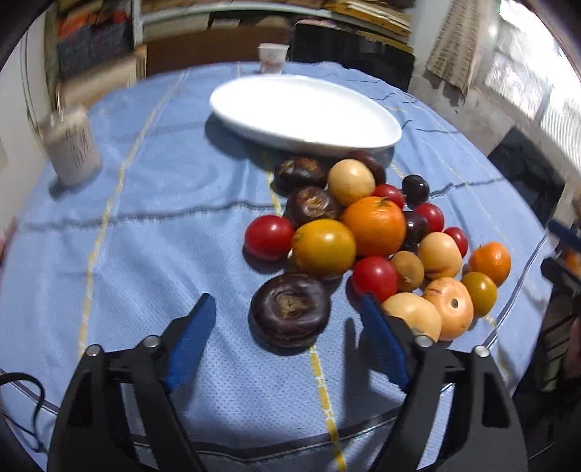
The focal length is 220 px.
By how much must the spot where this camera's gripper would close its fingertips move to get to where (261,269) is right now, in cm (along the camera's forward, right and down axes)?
(1.3, -1.6, -1.6)

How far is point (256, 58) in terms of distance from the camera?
0.99 m

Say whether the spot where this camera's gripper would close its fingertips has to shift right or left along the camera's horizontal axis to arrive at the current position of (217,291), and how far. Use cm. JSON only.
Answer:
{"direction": "left", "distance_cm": 4.3}

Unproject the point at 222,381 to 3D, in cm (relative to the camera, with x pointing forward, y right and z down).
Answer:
(9.8, -3.4, 7.6)

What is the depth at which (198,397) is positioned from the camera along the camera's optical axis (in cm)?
8.9

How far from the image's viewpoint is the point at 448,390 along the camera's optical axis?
93mm

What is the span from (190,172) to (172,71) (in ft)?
4.11

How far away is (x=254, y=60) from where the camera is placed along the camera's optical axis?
39.36 inches

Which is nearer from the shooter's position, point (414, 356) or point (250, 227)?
point (414, 356)

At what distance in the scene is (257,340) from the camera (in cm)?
11.6

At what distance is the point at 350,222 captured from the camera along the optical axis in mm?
141

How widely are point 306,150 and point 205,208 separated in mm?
101

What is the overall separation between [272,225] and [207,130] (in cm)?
19.4

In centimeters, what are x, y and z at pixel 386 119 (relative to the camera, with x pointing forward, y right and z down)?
(27.3, 14.6, -17.7)

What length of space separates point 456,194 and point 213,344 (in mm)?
306

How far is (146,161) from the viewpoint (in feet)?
0.66

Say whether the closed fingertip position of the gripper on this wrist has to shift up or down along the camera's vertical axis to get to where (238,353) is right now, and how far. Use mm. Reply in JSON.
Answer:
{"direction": "down", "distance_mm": 28}

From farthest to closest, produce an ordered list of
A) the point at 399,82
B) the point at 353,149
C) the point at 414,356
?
1. the point at 399,82
2. the point at 353,149
3. the point at 414,356

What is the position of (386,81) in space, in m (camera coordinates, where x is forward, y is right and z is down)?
(1.230, 0.736, -1.176)

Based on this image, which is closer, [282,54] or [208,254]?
[208,254]

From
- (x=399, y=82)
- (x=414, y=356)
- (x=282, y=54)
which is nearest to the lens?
(x=414, y=356)

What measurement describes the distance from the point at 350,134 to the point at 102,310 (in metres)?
0.32

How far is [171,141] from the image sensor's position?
22.5 cm

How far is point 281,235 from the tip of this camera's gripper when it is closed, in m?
0.04

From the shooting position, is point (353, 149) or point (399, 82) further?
point (399, 82)

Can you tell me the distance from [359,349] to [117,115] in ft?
1.59

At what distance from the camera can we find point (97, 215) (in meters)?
0.15
